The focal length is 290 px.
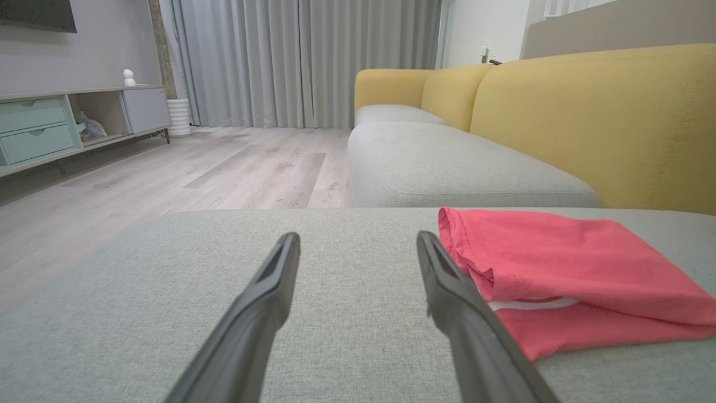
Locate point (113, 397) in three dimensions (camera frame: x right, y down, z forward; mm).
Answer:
(-155, 124, 170)

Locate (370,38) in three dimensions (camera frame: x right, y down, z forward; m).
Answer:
(0.132, -1.789, 3.290)

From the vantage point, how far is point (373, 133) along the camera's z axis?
1228 millimetres

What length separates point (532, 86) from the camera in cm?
107.0

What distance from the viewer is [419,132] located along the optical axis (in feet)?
3.926

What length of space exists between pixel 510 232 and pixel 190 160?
90.08 inches

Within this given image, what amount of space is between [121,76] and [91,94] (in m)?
0.522

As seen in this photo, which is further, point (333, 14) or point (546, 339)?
point (333, 14)

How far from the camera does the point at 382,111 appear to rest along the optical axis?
7.193 feet

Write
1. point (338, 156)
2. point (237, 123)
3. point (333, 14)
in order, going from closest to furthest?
point (338, 156) < point (333, 14) < point (237, 123)

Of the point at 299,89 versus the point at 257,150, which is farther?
the point at 299,89

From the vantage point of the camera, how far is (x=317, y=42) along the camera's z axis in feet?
10.842

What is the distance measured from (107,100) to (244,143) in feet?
3.327

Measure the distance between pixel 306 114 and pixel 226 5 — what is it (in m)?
1.385

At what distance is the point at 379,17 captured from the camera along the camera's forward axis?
10.552 ft

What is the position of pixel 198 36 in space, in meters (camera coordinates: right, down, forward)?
(-1.779, -1.840, 3.274)

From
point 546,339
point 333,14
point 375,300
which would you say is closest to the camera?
point 546,339

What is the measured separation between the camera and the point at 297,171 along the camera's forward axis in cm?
190.6

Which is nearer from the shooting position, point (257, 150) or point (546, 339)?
point (546, 339)

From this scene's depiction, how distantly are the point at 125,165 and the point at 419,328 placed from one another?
2424mm

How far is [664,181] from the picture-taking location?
0.610 meters

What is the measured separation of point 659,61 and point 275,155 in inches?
83.67

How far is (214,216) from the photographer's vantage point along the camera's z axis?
439mm
